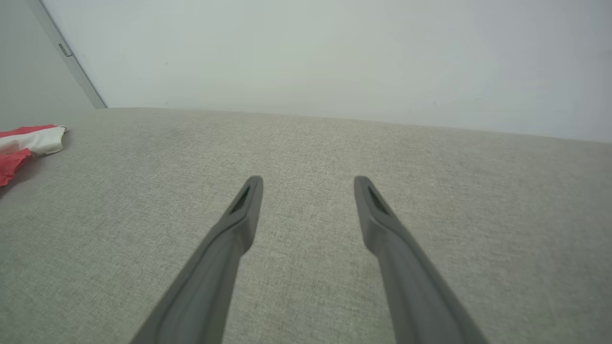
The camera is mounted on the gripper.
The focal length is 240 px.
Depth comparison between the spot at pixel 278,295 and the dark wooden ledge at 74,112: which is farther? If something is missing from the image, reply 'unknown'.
unknown
Is the spot at pixel 158,46 in front of the pale wall at 334,58, as seen from the camera? If something is missing from the image, reply 'unknown'.
nope
